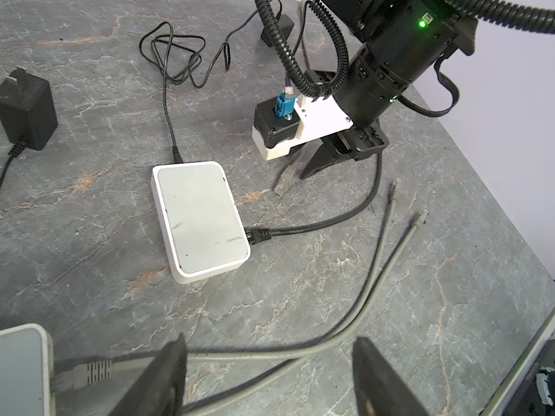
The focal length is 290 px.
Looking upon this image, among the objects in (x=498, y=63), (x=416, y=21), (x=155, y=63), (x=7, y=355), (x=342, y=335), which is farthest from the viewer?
(x=498, y=63)

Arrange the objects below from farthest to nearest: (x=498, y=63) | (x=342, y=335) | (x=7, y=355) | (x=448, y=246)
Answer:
(x=498, y=63) → (x=448, y=246) → (x=342, y=335) → (x=7, y=355)

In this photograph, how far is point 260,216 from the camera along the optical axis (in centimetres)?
32.0

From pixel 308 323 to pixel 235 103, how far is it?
27.1cm

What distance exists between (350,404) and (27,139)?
1.179ft

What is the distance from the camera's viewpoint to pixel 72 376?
184 mm

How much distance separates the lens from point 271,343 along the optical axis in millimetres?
267

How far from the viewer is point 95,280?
0.730 ft

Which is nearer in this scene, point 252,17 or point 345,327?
point 345,327

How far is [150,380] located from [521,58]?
80.1 cm

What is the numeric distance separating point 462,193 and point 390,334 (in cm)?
34.3

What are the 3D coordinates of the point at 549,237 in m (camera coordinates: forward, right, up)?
(0.621, 0.553, -0.055)

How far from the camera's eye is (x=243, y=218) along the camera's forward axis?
30.9 centimetres

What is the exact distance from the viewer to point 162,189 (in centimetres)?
25.7

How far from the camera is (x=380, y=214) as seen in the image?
1.362 feet

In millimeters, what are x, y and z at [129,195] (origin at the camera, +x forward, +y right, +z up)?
(264, -140, 12)

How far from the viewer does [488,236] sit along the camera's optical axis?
521mm

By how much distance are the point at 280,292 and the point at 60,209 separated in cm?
21.0

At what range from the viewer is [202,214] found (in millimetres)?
265

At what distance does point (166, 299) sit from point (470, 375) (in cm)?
35.7

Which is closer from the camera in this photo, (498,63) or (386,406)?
(386,406)

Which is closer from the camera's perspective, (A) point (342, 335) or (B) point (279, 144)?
(B) point (279, 144)

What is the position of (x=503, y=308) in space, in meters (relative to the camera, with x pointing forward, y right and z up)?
(0.447, 0.330, -0.136)
